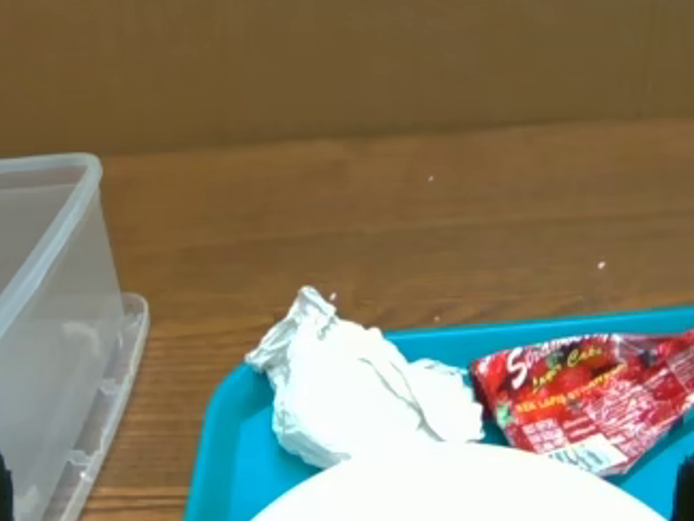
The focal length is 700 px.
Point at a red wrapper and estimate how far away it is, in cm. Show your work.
Pixel: (587, 397)
Opposite edges: (617, 334), (645, 451)
Span in pixels = sqrt((645 - 617)^2 + (451 - 334)^2) = 120 px
Real span ≈ 5.1 cm
Distance = focal length * real span / span in pixels = 700 * 5.1 / 120 = 29.7 cm
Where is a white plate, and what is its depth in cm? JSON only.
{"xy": [493, 519], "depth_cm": 25.5}
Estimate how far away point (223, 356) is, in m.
0.379
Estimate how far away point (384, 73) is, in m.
0.593
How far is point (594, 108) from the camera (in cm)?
59.6
